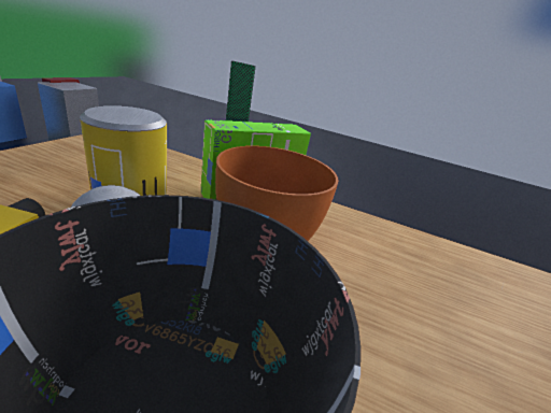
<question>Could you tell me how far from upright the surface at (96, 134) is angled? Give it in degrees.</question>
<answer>0°</answer>
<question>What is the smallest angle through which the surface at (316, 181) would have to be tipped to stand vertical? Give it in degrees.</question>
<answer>4°</answer>
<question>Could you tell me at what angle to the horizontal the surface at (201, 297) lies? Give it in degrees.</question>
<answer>66°</answer>
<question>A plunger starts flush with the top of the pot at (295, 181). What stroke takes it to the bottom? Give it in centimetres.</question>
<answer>8.0 cm</answer>
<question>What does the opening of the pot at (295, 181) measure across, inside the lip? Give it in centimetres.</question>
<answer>12.2 cm</answer>
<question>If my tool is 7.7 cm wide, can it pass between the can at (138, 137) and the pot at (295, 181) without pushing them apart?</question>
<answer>no</answer>
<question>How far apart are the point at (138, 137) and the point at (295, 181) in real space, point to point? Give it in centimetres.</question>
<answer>18.5 cm</answer>
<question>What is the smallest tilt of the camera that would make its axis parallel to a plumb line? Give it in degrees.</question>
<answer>62°</answer>
